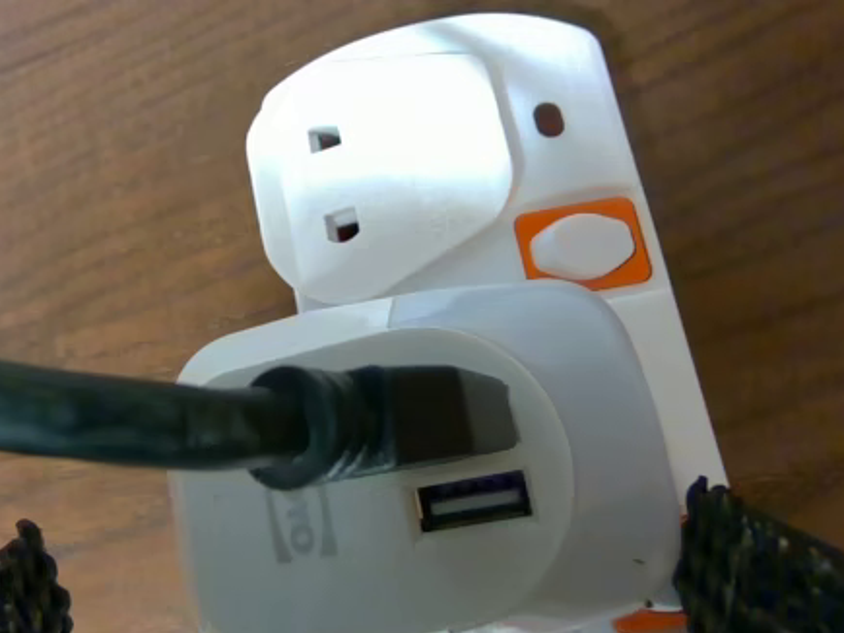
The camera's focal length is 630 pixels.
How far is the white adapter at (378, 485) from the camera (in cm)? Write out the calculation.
Physical size ~ 6.3 cm
Opposite edges: (178, 524), (661, 432)
Size in the image = sqrt((661 - 178)**2 + (524 - 432)**2) = 492 px
Distance from the camera = focal length * physical size / size in the image = 630 * 6.3 / 492 = 8.1 cm
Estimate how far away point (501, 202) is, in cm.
10.6
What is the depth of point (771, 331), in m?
0.118
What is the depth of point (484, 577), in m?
0.073
